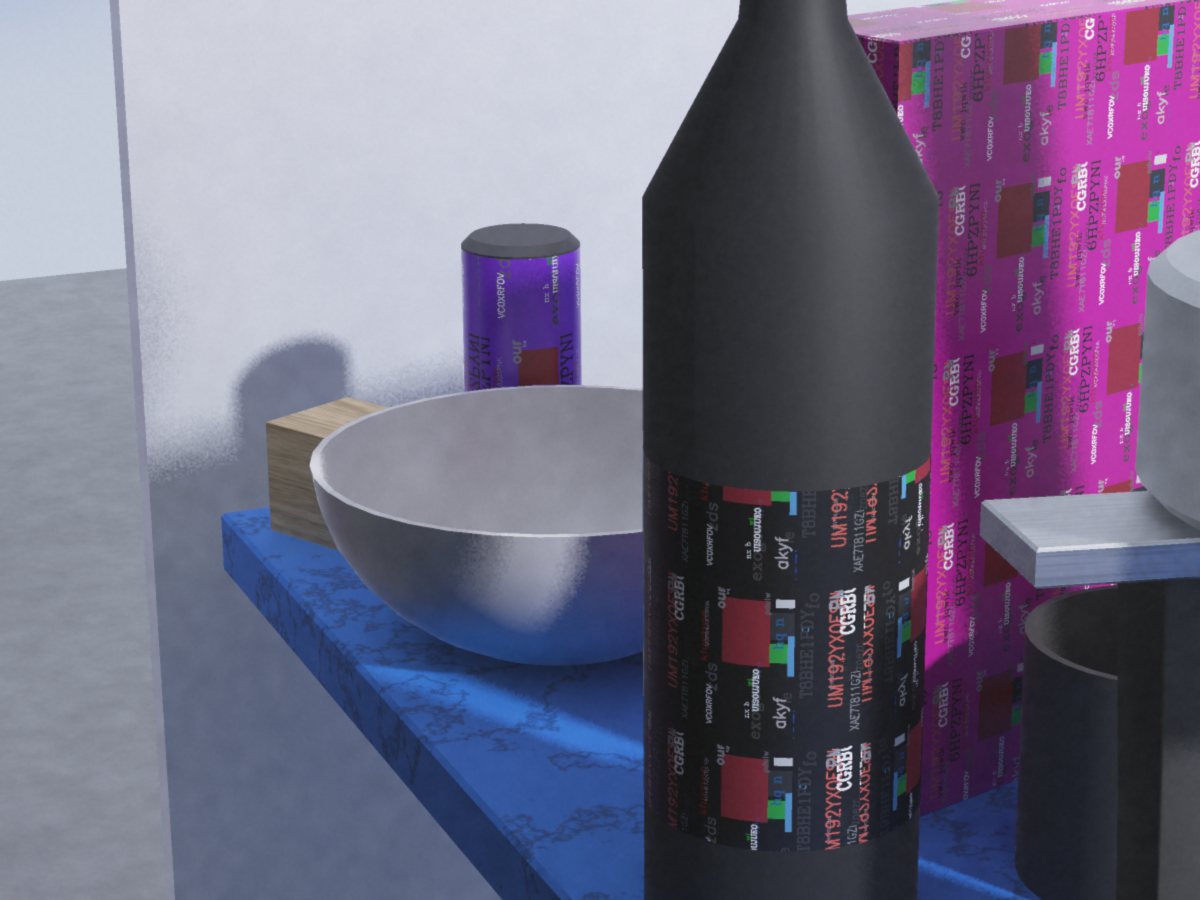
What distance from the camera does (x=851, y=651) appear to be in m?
0.791

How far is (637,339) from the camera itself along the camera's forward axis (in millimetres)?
1410

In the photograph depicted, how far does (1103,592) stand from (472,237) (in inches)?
15.26

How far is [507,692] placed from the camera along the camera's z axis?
102.9 centimetres

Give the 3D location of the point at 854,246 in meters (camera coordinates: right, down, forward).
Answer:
(0.072, -0.058, 0.753)

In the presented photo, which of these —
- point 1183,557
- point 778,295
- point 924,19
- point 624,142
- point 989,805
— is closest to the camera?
point 1183,557

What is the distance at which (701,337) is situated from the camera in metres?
0.768

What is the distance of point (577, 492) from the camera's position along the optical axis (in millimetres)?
1162

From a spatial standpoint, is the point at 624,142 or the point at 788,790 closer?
the point at 788,790

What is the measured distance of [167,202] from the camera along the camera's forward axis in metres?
1.289

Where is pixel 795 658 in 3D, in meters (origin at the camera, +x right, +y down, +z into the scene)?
(0.058, 0.062, 0.788)

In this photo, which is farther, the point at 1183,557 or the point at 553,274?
the point at 553,274

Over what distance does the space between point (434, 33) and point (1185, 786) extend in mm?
981

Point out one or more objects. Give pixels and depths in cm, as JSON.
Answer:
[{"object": "bowl", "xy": [498, 487], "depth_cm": 115.9}]

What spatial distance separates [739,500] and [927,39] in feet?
0.545

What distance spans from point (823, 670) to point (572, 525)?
1.233 feet

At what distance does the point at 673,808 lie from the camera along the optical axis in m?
0.822

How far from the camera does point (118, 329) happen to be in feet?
16.273
